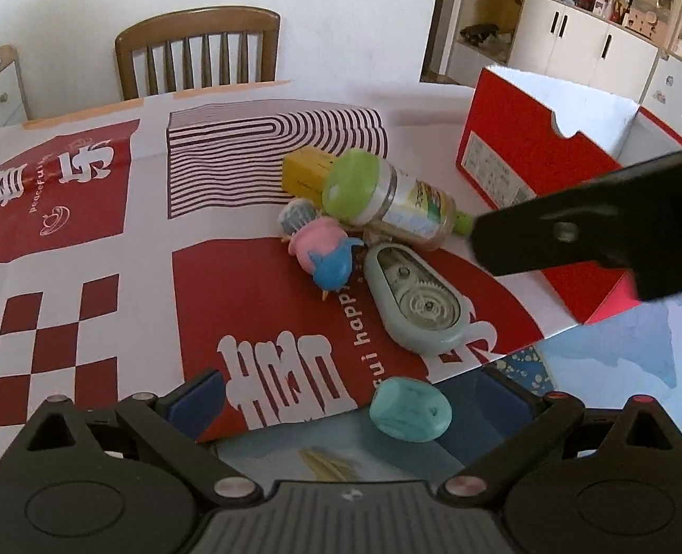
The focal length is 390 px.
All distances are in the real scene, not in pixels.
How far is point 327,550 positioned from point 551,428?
0.185 ft

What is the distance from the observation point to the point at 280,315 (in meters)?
0.219

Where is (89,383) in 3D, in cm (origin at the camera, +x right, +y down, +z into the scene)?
(-13.4, 5.7, 17.3)

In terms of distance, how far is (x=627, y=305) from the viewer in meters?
0.243

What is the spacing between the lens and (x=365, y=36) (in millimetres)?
1067

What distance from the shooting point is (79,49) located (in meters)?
0.758

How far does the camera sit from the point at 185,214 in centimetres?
26.9

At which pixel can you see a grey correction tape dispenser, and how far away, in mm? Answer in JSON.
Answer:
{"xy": [421, 297], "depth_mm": 228}

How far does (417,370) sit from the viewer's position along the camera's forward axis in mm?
208

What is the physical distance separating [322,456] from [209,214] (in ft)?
0.599

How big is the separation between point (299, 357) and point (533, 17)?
8.425 ft

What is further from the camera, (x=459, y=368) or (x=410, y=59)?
(x=410, y=59)

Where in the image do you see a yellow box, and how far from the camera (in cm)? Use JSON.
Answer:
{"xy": [305, 174], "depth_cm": 28.3}

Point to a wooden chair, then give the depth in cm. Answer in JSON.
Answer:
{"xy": [197, 23], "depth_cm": 83.2}

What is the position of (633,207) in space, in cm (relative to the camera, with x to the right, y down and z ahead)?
(6.2, -1.5, 6.5)

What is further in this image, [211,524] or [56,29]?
[56,29]

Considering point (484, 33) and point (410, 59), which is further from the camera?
point (484, 33)

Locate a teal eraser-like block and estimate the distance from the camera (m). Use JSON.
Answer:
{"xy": [409, 415], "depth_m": 0.170}

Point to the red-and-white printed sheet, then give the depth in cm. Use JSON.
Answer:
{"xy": [65, 295], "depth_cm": 21.0}

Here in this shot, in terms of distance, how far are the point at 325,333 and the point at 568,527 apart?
179 millimetres

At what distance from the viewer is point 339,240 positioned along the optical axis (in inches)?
8.96

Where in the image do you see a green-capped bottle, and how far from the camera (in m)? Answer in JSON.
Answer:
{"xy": [392, 199], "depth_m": 0.227}

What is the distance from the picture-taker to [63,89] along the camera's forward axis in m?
0.815
